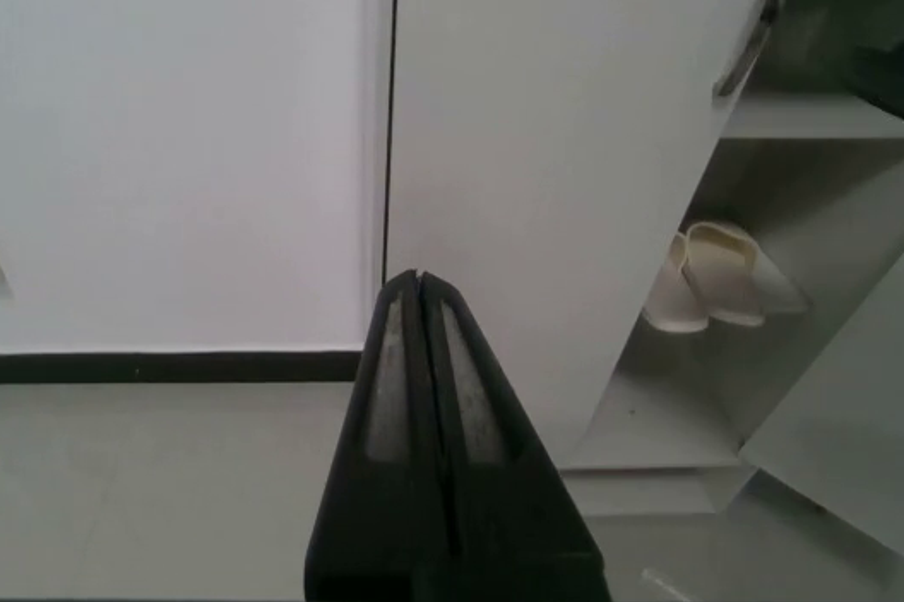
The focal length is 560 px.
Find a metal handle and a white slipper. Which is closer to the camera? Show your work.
Metal handle: at (730, 79), depth ≈ 43.1 cm
White slipper: at (723, 248), depth ≈ 75.5 cm
Depths: 43.1 < 75.5
Closer to the camera: metal handle
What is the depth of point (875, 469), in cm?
69.7
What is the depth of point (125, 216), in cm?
86.8
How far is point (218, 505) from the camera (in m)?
0.935
